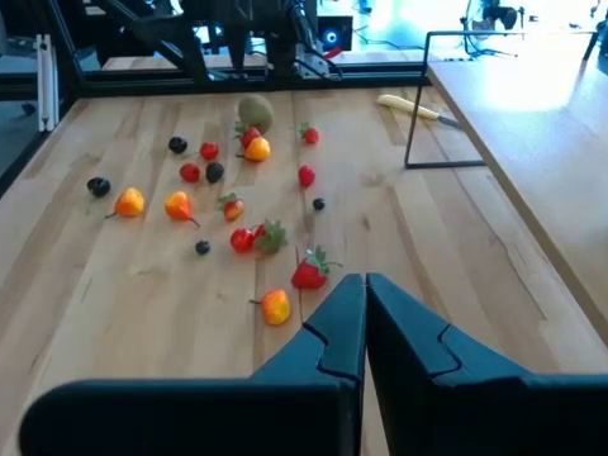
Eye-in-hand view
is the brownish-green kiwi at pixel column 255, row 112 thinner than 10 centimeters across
Yes
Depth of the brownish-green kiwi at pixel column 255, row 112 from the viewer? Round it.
~61 centimeters
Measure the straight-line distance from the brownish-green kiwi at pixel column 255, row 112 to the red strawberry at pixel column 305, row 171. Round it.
~15 centimeters
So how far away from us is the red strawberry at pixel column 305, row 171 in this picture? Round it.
~53 centimeters
